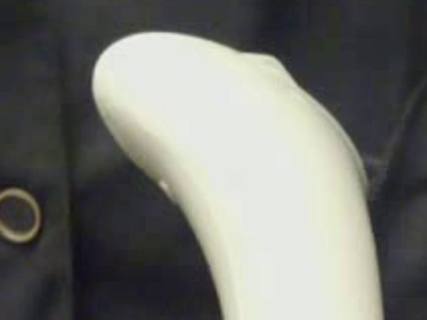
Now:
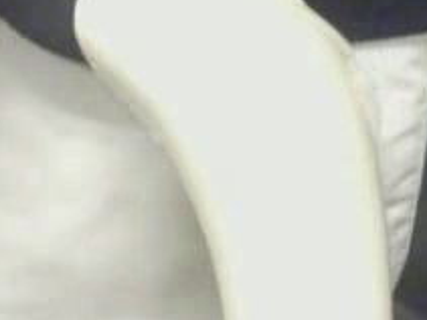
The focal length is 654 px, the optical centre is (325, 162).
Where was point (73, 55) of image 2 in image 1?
out of view
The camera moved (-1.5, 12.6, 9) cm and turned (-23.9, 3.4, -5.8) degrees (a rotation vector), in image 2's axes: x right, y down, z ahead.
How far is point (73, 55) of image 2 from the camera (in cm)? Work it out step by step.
Same point in image 1: out of view, so can't triangulate
Depth ≈ 19.7 cm
